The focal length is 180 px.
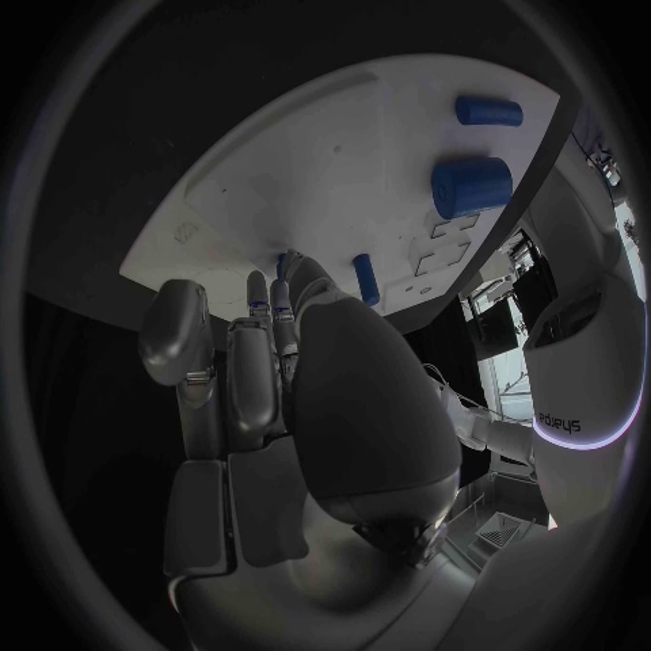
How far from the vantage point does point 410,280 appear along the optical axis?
0.247 meters

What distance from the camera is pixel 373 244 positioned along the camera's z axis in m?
0.149

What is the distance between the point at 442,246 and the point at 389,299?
0.451ft

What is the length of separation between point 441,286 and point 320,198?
0.327 metres

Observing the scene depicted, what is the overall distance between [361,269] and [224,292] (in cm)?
14.3

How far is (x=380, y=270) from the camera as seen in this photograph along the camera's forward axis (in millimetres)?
218

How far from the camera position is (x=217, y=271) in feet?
0.496

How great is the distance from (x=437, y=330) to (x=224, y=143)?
162.8 cm

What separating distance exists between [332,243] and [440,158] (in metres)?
0.097

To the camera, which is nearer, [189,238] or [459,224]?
[189,238]

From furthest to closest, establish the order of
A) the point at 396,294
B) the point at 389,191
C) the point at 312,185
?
the point at 396,294, the point at 389,191, the point at 312,185

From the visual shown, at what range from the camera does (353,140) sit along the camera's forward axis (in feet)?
0.237

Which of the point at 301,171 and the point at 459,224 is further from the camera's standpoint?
the point at 459,224

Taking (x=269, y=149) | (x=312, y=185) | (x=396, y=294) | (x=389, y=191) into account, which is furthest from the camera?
(x=396, y=294)

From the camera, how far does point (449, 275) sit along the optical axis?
274mm

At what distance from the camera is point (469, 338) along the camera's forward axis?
1.270 meters

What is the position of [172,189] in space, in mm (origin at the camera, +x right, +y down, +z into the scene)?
(-99, -73, 85)

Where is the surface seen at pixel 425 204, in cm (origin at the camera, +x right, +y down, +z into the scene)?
(9.0, -8.4, 13.0)

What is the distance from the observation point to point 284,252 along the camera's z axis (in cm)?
13.6

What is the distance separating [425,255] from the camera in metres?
0.168

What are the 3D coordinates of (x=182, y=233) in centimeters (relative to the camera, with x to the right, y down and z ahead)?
(-10.1, -5.3, 10.4)

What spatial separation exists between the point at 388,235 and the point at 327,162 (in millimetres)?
101
